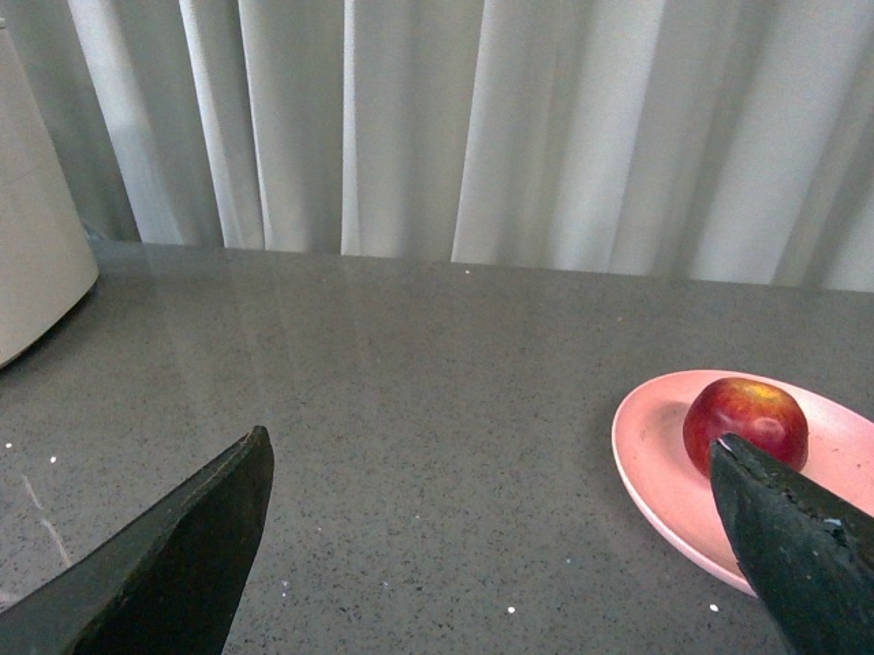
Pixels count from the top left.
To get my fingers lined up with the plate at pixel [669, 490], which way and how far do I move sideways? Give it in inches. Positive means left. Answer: -6.5
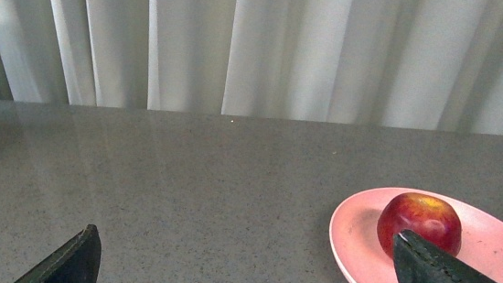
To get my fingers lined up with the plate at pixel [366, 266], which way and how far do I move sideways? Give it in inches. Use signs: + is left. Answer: -6.5
